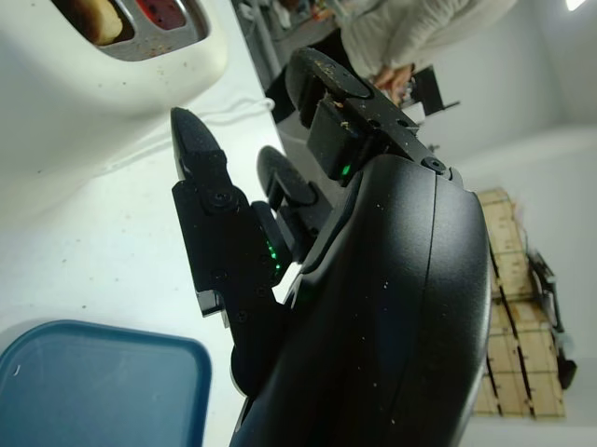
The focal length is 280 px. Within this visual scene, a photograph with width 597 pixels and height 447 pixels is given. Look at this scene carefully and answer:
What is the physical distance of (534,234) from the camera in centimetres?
205.3

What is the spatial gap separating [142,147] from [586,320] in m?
2.899

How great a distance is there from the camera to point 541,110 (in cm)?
227.9

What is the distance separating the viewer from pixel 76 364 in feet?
0.612

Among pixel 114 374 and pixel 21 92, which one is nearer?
pixel 21 92

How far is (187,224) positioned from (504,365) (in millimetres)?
2916

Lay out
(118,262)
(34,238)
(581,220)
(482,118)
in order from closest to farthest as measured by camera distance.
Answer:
(34,238)
(118,262)
(581,220)
(482,118)

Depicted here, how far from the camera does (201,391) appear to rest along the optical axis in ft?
0.832

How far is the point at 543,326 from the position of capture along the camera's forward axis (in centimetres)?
196.2

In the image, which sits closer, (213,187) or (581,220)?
(213,187)

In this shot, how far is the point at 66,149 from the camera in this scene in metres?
0.110

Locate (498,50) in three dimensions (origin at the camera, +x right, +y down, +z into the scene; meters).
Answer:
(1.780, -1.421, 2.322)

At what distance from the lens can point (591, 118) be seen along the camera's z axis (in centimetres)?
207.0

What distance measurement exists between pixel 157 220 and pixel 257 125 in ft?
0.986

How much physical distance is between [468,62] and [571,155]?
1.125 metres

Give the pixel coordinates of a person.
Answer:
(410, 32)

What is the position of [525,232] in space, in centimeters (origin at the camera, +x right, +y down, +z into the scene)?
(175.0, 10.0, 204.0)

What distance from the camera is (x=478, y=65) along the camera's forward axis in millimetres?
2411
